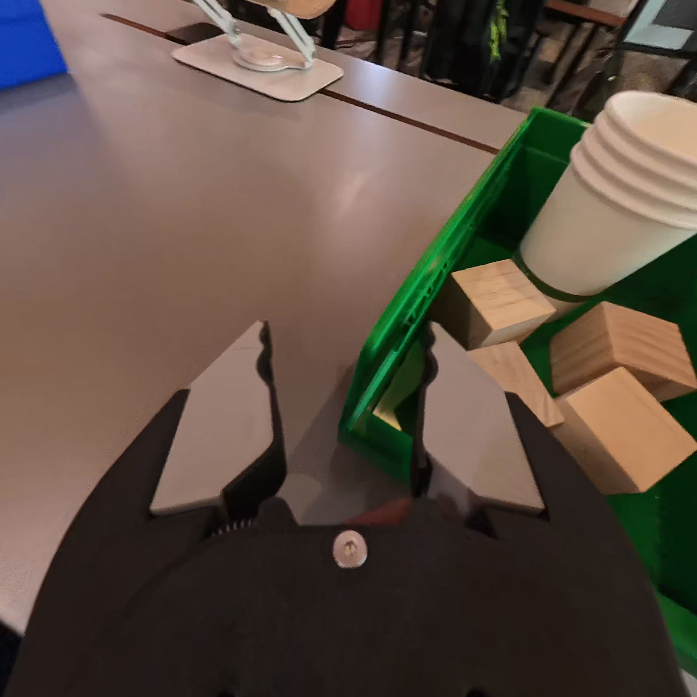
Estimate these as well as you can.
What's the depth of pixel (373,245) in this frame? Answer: approximately 0.282 m
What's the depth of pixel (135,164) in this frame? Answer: approximately 0.303 m
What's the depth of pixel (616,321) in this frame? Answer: approximately 0.190 m
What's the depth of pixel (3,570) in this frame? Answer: approximately 0.137 m
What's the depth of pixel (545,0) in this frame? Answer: approximately 1.211 m
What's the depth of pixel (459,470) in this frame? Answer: approximately 0.067 m
